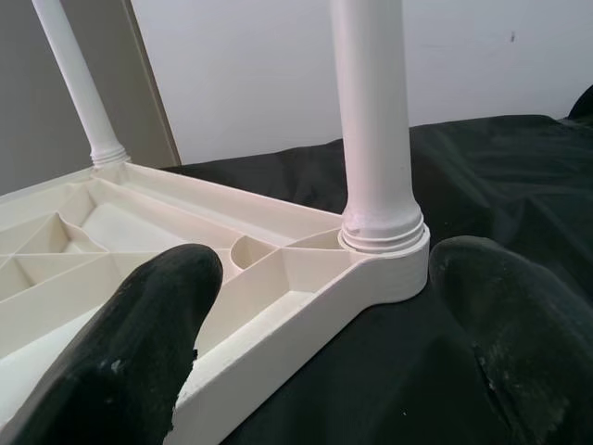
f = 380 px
Is the point at 492,210 or the point at 206,37 the nearer one?
a. the point at 206,37
b. the point at 492,210
b
What distance is the point at 546,198 from the camera at?
a. 28.2 cm
b. 16.9 cm
a
what is distance of the point at 521,153 to the camera
a. 11.1 cm
b. 37.9 cm
c. 20.5 cm
d. 70.3 cm
b
Is the point at 336,295 nearer the camera than the point at 462,165, or is it the reverse?
a. the point at 336,295
b. the point at 462,165
a
i need the depth for the point at 193,28
a. 54.8 cm
b. 150.1 cm
c. 90.7 cm
d. 248.5 cm
a
How much is the distance from the point at 492,210 to the point at 193,28?
a. 72.3 cm
b. 32.8 cm
c. 48.7 cm
d. 22.1 cm
c
